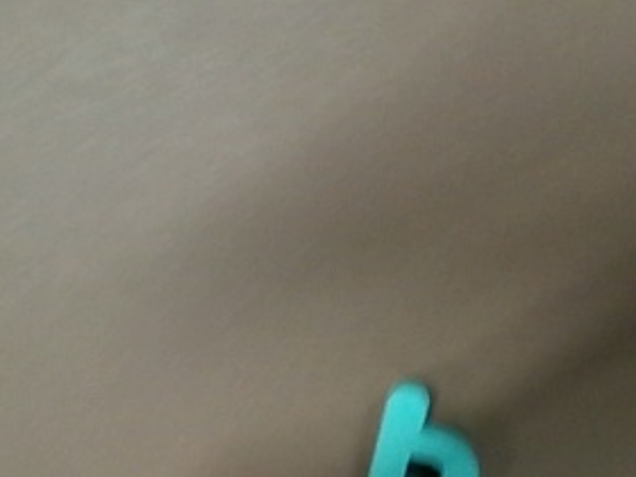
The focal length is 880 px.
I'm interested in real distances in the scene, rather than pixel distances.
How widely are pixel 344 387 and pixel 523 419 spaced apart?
1.70 inches

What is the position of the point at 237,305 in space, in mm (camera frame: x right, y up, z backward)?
(-18, -16, -202)

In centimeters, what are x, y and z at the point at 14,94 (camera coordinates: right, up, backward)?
(-6.5, 3.1, -19.8)

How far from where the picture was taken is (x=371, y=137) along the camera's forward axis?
0.646 ft

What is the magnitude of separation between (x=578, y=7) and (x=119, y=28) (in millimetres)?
98

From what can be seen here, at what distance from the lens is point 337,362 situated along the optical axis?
0.20m

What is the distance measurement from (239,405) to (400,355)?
0.04 meters

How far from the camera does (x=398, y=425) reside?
197mm

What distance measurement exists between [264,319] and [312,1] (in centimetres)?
7.0

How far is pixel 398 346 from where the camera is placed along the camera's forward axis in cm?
20.2

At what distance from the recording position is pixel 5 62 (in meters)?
0.20

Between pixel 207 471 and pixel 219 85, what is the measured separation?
89 millimetres

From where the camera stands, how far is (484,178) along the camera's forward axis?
0.20 m

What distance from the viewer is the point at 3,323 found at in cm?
20.4

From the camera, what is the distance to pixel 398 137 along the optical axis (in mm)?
197

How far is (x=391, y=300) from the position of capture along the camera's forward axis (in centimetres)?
20.1

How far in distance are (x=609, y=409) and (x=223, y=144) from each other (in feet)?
0.35

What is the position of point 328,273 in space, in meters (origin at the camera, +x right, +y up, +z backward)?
(0.002, -0.008, -0.200)
